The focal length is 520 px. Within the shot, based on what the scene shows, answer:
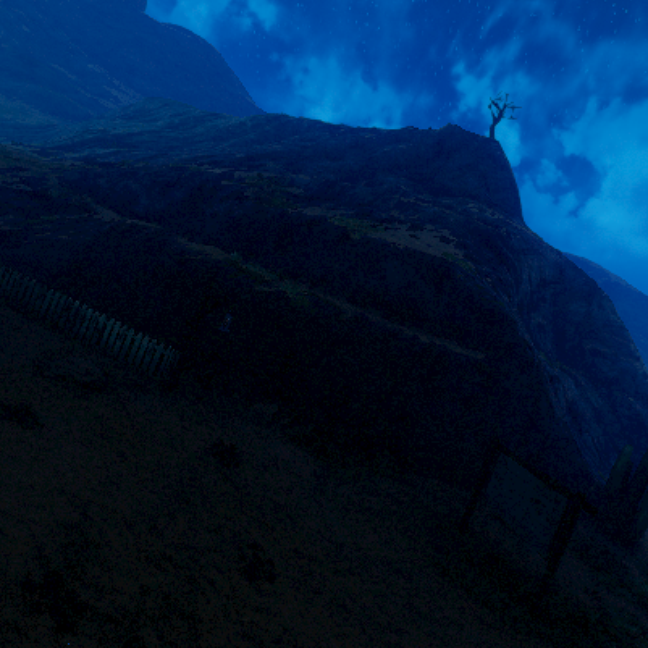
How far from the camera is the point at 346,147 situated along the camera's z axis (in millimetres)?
42620

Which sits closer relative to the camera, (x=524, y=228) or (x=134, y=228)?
(x=134, y=228)

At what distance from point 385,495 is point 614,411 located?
24042 millimetres

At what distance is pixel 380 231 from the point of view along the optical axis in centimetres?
2346

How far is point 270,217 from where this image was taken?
23723 millimetres

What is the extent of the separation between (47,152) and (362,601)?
42.6 meters

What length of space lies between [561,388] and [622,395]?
9753 mm

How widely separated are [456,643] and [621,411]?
92.6ft

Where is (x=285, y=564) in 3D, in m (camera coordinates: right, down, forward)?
(-0.58, 3.41, 7.69)

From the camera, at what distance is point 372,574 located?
8621 millimetres

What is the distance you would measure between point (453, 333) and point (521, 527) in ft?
30.0

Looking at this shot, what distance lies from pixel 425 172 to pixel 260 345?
28.3m

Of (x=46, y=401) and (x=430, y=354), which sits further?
(x=430, y=354)

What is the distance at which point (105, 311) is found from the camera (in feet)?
52.8

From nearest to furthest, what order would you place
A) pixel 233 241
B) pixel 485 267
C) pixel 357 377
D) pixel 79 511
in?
pixel 79 511 < pixel 357 377 < pixel 233 241 < pixel 485 267

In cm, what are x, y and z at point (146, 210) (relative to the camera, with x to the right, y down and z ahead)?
(-1004, -646, 2811)

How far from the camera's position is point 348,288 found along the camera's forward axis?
19.1 m

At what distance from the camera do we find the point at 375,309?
61.5 ft

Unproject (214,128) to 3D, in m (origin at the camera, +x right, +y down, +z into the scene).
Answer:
(-12.23, -21.88, 55.19)

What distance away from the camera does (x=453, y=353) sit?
17264mm

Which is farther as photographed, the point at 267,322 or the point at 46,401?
the point at 267,322

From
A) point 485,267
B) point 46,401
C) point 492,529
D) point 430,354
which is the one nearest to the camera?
point 46,401

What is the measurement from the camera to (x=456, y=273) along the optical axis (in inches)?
824
